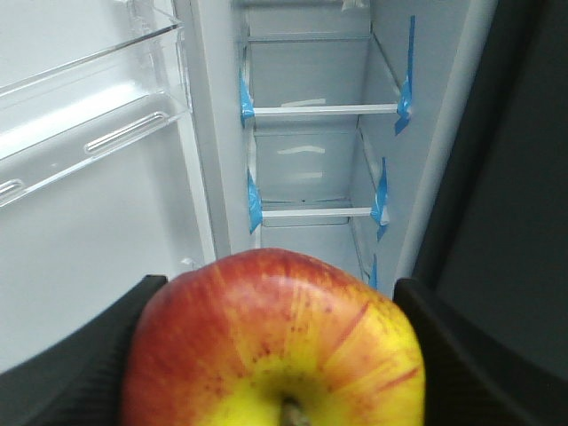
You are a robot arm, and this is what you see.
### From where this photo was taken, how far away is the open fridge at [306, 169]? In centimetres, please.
Maybe 128.8 centimeters.

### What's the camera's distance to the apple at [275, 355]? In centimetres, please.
Depth: 8.6 centimeters.

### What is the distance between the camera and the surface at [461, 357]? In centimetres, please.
The camera is 8.0 centimeters from the surface at [461, 357].

